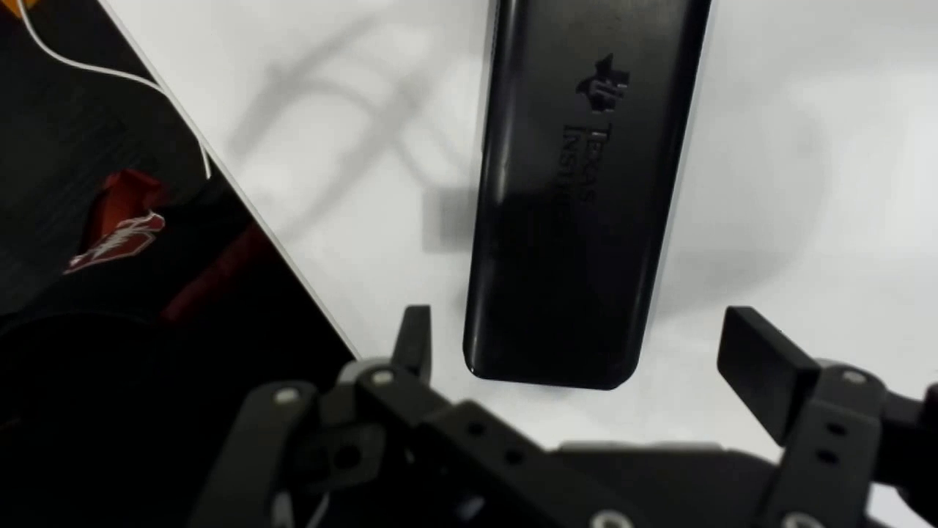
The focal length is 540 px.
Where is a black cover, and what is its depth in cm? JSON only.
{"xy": [594, 61], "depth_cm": 21.3}
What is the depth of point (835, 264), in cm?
25.9
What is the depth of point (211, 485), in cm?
8.4
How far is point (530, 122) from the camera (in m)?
0.220
